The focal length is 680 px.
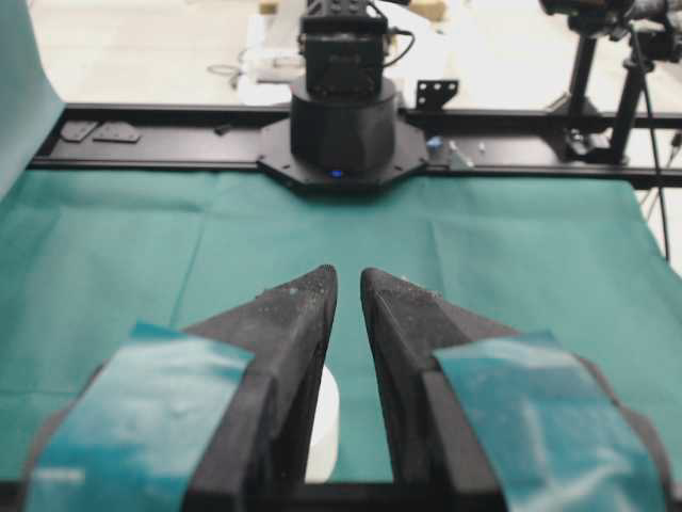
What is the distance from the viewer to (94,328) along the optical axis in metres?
0.586

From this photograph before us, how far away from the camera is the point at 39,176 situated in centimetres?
81.3

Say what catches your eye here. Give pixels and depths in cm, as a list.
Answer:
- tape [325,421]: 44.0 cm

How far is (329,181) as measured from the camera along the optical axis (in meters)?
0.759

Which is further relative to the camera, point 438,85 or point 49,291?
point 438,85

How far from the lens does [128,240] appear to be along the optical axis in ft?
2.303

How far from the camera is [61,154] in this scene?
0.872m

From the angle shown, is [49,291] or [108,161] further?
[108,161]

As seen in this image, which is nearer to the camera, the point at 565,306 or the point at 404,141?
the point at 565,306

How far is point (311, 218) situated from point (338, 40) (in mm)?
191

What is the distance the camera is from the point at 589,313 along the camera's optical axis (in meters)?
0.611

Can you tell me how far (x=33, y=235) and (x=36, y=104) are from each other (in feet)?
0.867

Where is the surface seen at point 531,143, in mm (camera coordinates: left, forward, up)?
(-264, 890, 142)

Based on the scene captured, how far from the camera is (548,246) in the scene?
700 millimetres

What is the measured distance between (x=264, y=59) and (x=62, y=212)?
2.627 meters

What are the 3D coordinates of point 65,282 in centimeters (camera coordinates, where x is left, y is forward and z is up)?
(25.1, 64.1, -2.9)

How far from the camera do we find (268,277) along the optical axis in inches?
25.64

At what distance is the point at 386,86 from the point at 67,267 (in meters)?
0.397
